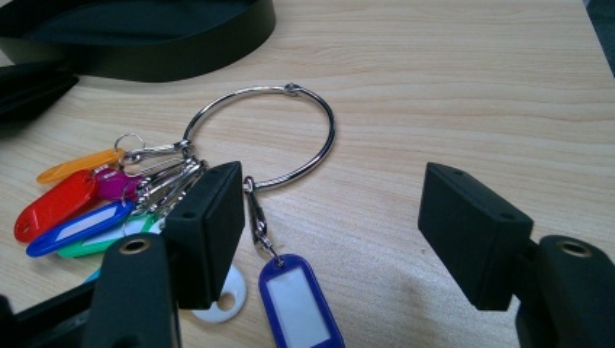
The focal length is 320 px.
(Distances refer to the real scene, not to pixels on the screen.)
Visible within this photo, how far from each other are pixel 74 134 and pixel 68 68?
90 millimetres

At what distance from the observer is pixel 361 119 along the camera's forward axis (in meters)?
0.18

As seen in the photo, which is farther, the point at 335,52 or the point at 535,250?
the point at 335,52

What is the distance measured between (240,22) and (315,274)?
189 mm

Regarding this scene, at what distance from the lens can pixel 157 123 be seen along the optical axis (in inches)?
8.02

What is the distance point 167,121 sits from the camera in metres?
0.20

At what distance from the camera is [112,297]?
5.2cm

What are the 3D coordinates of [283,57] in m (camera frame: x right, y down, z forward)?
(-0.018, -0.088, 0.237)

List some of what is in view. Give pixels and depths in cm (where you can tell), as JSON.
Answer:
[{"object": "key ring", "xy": [319, 115]}, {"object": "blue tag", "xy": [299, 297], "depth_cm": 11.5}, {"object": "coloured key tags", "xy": [65, 210], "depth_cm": 15.3}]

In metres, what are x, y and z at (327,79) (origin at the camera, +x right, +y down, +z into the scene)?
(0.013, -0.063, 0.211)

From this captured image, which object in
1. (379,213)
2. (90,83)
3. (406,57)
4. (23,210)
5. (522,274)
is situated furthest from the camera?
(90,83)

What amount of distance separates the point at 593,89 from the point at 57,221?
0.943 ft

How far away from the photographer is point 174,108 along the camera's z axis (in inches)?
8.37

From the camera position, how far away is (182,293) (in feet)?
0.23

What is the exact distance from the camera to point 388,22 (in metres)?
0.25

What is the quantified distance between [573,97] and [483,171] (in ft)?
0.26

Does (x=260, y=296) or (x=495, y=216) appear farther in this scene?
(x=260, y=296)

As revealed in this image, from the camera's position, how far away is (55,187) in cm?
16.1
